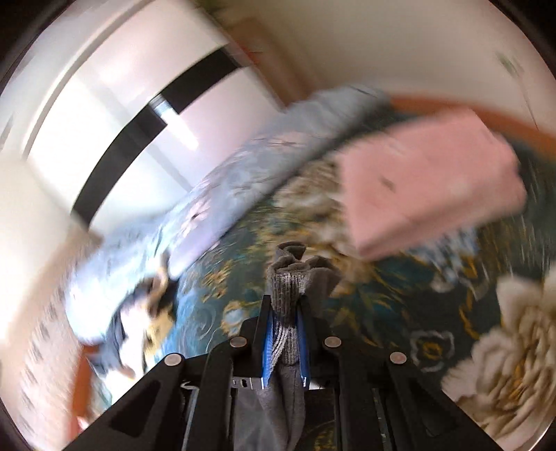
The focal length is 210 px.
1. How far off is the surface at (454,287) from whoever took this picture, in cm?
18.8 centimetres
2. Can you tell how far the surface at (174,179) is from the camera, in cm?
157.3 centimetres
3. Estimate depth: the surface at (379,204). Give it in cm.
26.8 centimetres
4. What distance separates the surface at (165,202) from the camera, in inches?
64.5 inches
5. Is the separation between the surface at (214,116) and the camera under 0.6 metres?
nope
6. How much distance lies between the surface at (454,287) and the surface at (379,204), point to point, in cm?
15.0 centimetres
